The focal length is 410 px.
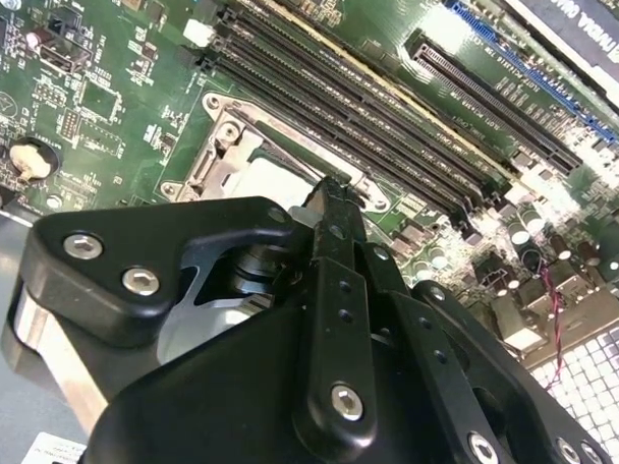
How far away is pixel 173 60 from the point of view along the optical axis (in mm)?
169

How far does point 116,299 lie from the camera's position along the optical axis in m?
0.065

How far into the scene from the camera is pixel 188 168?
0.201 metres

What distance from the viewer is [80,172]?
20.8 centimetres

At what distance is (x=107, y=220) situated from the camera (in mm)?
78

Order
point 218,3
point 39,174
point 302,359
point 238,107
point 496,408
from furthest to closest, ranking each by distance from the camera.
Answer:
point 39,174 → point 238,107 → point 218,3 → point 496,408 → point 302,359

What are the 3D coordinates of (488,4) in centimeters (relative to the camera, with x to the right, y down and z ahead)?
(3.9, -5.0, 8.7)

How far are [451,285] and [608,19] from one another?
167 mm

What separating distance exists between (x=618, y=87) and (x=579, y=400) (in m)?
0.158

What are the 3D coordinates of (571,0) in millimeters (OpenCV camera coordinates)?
(56, -50, 86)

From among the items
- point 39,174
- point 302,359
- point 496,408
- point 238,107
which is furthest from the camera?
point 39,174

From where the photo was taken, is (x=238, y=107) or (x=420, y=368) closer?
(x=420, y=368)

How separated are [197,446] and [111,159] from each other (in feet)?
0.598

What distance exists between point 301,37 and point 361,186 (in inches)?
2.85

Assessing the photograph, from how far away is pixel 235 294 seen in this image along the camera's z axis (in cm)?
10.6

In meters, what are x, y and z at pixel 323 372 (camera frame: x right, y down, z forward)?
(0.002, 0.023, 0.066)

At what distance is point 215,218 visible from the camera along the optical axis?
96mm

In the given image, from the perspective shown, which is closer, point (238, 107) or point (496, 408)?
point (496, 408)

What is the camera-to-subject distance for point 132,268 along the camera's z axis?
7.2cm

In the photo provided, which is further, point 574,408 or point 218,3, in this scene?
point 574,408

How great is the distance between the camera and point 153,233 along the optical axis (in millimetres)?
82

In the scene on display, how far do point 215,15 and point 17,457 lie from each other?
186mm

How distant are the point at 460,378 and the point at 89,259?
72 millimetres
